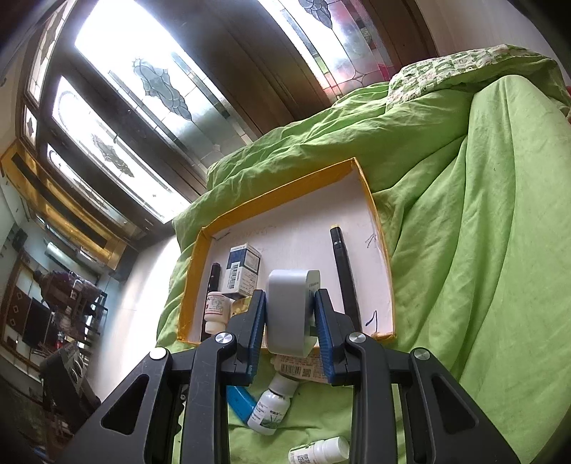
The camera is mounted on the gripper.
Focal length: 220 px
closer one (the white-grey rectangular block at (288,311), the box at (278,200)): the white-grey rectangular block
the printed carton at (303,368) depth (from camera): 21.0 cm
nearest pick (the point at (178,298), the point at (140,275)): the point at (178,298)
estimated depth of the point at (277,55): 67.7 cm
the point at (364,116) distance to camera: 33.6 cm
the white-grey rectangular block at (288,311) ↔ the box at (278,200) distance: 26.1 cm
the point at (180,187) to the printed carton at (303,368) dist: 153.5 cm
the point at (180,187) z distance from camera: 141.5 cm
